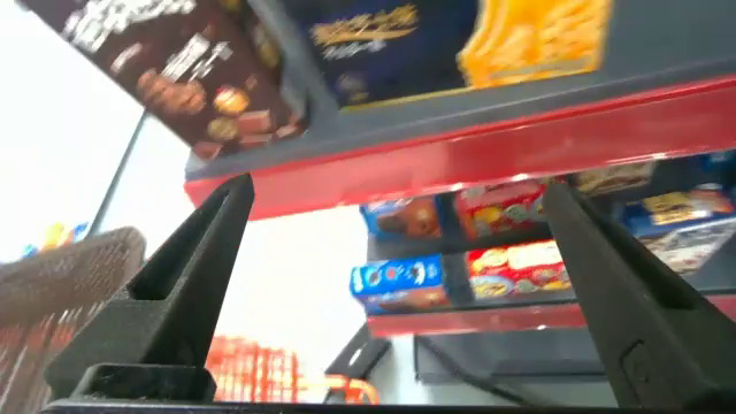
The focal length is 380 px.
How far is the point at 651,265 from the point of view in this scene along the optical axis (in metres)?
0.087

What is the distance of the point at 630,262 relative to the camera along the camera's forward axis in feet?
0.296

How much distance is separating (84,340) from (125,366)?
1.3 cm

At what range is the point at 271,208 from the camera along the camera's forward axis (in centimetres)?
26.0

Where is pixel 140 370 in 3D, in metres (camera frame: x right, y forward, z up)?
(-0.039, 0.064, -0.027)

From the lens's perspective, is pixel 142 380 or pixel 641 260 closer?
pixel 142 380

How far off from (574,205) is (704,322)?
42 millimetres

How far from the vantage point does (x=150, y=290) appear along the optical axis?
0.081 meters

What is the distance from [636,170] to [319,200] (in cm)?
43.9

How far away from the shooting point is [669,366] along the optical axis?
0.071 metres

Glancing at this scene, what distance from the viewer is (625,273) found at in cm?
8.6

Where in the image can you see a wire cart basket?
(58, 292)

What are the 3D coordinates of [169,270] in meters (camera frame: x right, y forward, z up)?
(-0.046, 0.086, -0.014)

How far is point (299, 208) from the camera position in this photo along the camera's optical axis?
10.14 inches

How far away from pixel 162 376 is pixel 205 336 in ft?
0.088

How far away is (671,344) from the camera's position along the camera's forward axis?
0.232 feet

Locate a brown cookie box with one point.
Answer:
(161, 63)

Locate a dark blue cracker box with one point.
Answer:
(461, 41)
